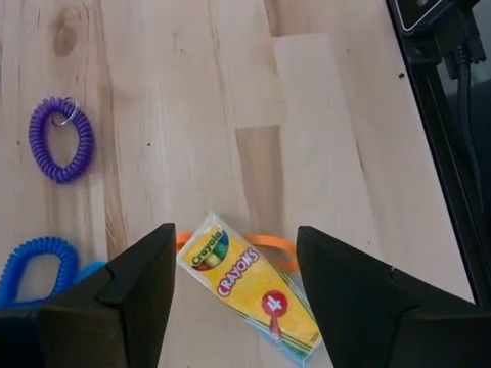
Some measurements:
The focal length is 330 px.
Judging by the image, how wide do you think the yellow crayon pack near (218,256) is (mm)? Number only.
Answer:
34
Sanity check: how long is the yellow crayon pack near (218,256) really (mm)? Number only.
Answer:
95
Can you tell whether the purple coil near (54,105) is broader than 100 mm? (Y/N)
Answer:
N.
